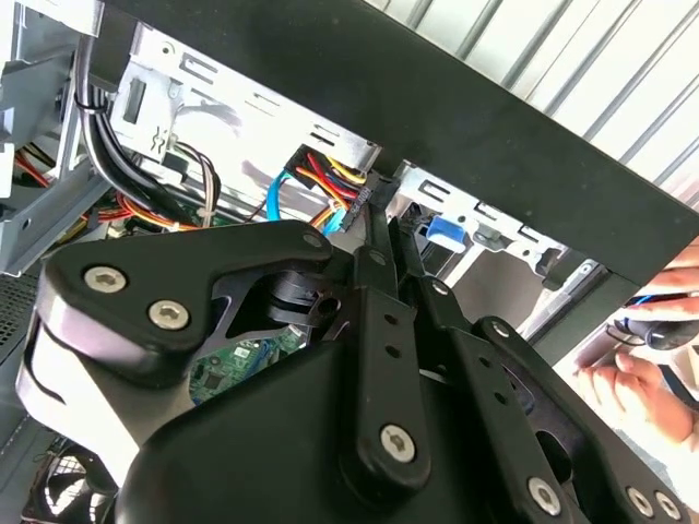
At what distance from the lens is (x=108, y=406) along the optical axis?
6.4 centimetres

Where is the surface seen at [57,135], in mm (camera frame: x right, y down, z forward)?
(-203, -87, 299)

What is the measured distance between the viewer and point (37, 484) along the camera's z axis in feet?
1.115

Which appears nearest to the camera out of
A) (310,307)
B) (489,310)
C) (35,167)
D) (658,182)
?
(310,307)

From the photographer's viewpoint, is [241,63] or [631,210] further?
[631,210]

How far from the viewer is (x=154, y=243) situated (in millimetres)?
84

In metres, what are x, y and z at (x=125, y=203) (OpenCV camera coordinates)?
(-0.132, -0.033, 0.255)

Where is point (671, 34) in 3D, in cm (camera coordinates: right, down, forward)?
(22.1, -15.4, 29.3)

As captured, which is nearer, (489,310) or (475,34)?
(489,310)

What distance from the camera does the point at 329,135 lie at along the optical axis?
0.490 ft

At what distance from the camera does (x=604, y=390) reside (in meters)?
0.434

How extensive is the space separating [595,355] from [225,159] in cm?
42.4

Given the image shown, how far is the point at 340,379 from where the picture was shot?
79 millimetres

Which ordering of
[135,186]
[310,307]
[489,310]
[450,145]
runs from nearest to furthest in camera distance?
1. [310,307]
2. [450,145]
3. [135,186]
4. [489,310]

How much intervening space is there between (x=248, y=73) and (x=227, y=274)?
7.6 cm

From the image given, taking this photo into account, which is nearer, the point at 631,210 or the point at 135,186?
the point at 631,210

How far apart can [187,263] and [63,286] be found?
0.022 m

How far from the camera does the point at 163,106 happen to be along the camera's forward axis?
24.9 cm

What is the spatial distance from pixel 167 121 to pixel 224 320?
0.644 feet

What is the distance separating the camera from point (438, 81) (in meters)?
0.136

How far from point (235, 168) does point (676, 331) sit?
0.398m

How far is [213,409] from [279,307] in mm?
52

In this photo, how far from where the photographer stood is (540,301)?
201mm
